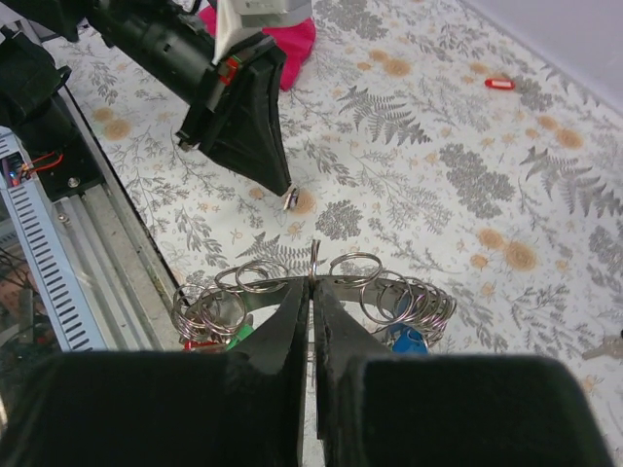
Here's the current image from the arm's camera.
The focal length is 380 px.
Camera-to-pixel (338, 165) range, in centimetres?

approximately 53.3 cm

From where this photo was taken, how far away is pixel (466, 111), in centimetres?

approximately 59.3 cm

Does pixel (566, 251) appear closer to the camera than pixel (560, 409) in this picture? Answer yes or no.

no

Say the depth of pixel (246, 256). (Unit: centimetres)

approximately 46.3 cm

